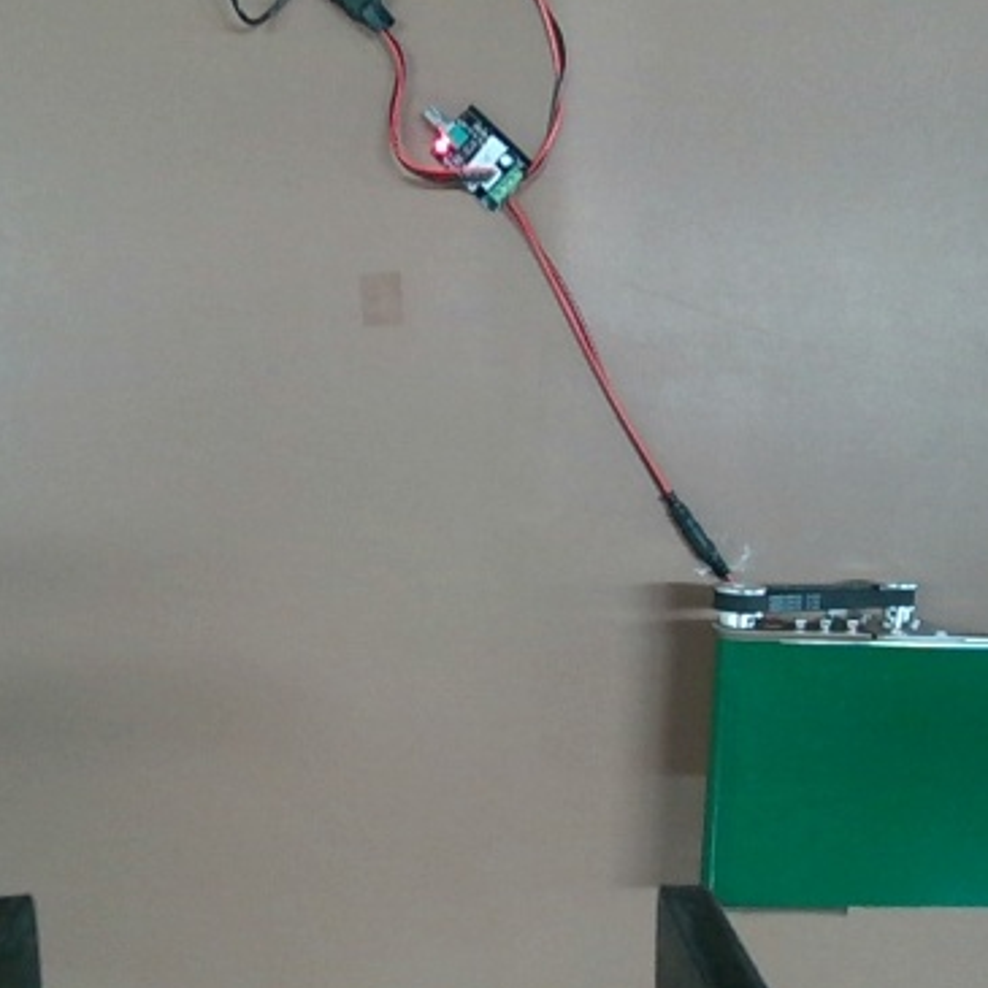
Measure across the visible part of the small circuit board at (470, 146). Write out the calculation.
Physical span: about 6.5 cm
Edges: (433, 108), (515, 191)
Span in the image = sqrt((515 - 433)^2 + (191 - 108)^2) = 117 px
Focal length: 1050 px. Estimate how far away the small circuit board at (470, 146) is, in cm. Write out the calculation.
Distance = focal length * physical span / span in the image = 1050 * 6.5 / 117 = 58.3 cm
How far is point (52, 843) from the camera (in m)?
0.63
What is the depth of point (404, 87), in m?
0.58
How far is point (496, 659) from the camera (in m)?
0.62
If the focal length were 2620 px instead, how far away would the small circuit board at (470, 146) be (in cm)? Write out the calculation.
Distance = focal length * physical span / span in the image = 2620 * 6.5 / 117 = 145.6 cm
